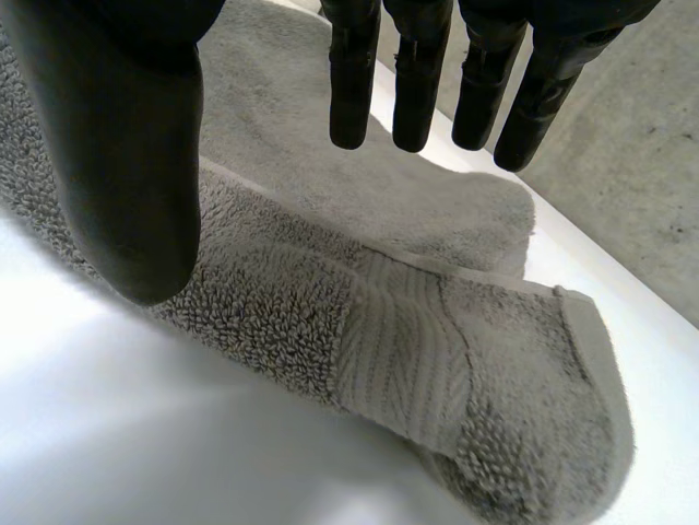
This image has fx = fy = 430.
In camera coordinates, the spot at (650, 318) has a depth of 0.503 metres.
The distance between the lens and the spot at (649, 208) is 0.568 metres.
The spot at (631, 295) has a depth from the camera of 0.529 metres.
When the spot at (643, 444) and the spot at (666, 151) are compared by distance to the camera, the closer is the spot at (643, 444).
From the viewpoint of this photo, the spot at (607, 60) is 0.584 metres away.
A string stretched from the spot at (607, 60) to the spot at (631, 295) would measure 0.322 metres.
The spot at (623, 231) has a depth from the camera of 0.590 metres.
